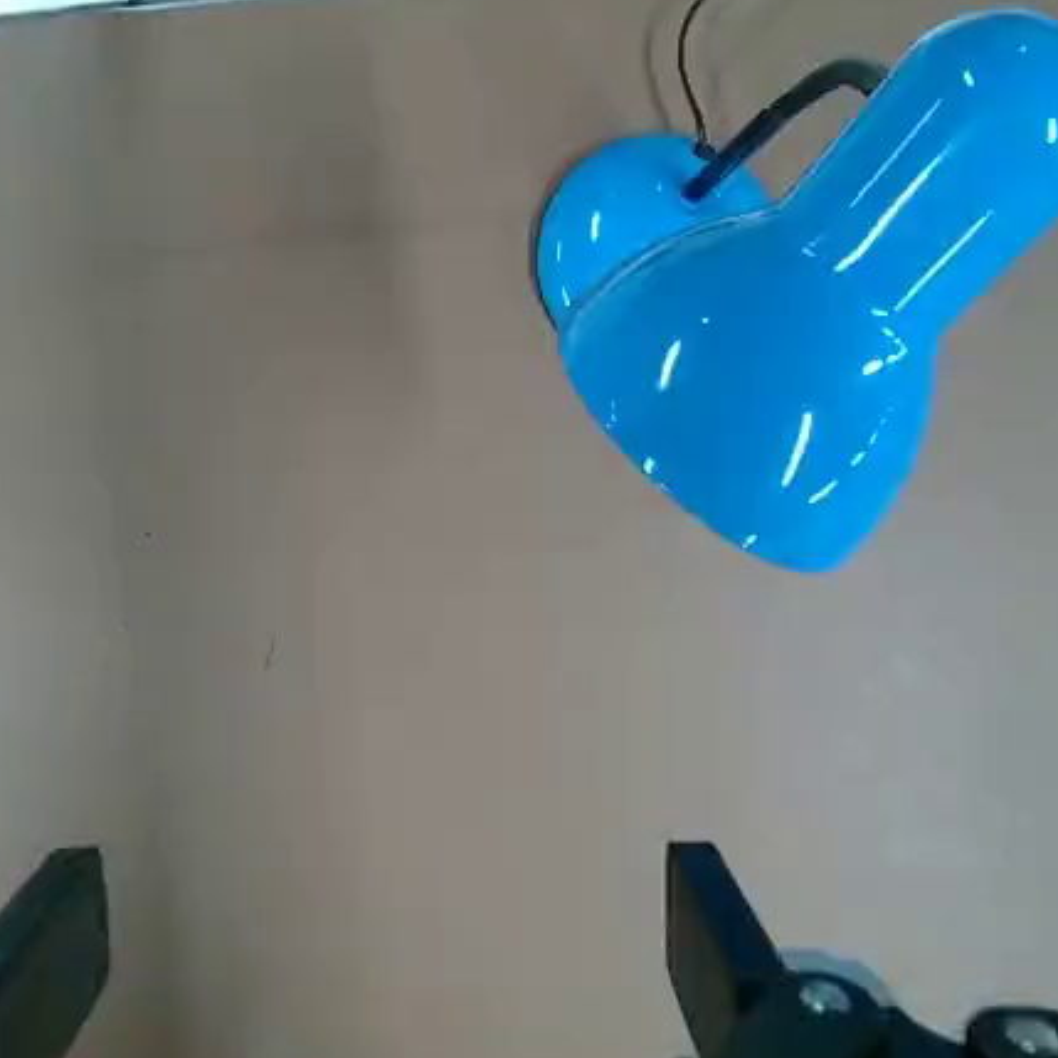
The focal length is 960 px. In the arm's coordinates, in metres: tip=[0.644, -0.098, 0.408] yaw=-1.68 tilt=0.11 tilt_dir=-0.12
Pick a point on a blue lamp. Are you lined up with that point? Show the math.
Blue lamp: pixel (815, 339)
Going straight down, the gripper lands at: (434, 604)
Gap right in the picture ≈ 0.097 m
Gap up in the picture ≈ 0.096 m
Picture right, in the arm's axes = (cos(yaw), sin(yaw)) = (cos(-1.68), sin(-1.68)) = (-0.109, -0.994)
Picture up, in the arm's axes = (-sin(yaw), cos(yaw)) = (0.994, -0.109)
Move = gap right × picture right + gap up × picture up = 0.097 × (-0.109, -0.994) + 0.096 × (0.994, -0.109) = (0.085, -0.107) m
Goal = tip + move = (0.644, -0.098) + (0.085, -0.107) = (0.729, -0.205) m
Distance to move = √(0.085² + (-0.107)²) = 0.137 m
Lined up (within 0.02 m)? 0.137 ≥ 0.02, so no
